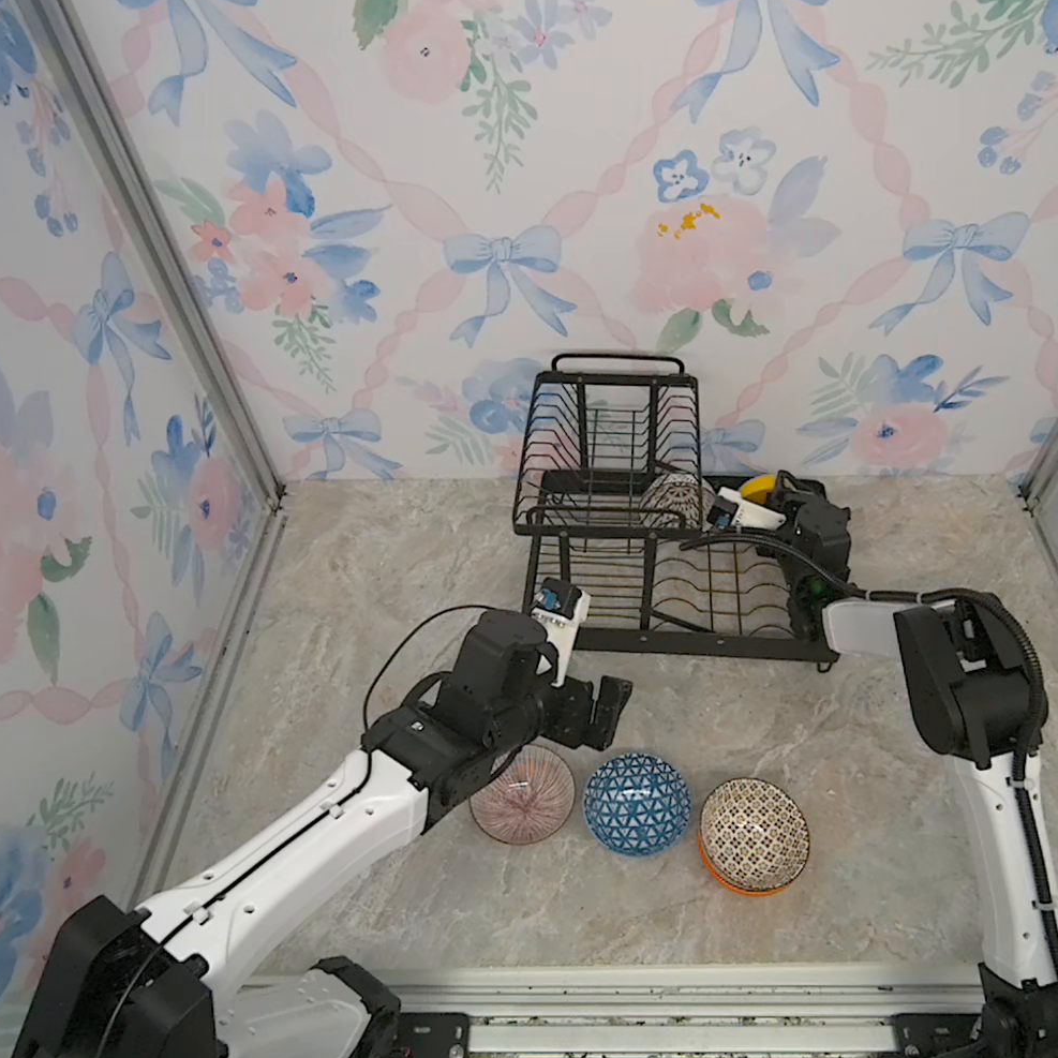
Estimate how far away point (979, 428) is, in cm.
118.7
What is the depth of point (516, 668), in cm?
62.2
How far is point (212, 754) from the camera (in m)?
0.969
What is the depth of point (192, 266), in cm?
97.8
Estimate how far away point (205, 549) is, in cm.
108.0
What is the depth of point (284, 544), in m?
1.173
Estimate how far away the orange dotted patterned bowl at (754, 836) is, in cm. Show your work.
Actual size ≈ 12.1 cm
Endpoints: (728, 888), (780, 784)
Size in the image = √((780 − 728)² + (888 − 784)²) = 116 px
Focal length ≈ 800 px
Distance = focal length × actual size ÷ size in the image = 800 × 12.1 ÷ 116 = 83.4 cm
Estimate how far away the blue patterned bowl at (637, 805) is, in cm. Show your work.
Actual size ≈ 11.4 cm
Endpoints: (637, 751), (637, 859)
Size in the image = 859 − 751 = 108 px
Distance = focal length × actual size ÷ size in the image = 800 × 11.4 ÷ 108 = 84.4 cm
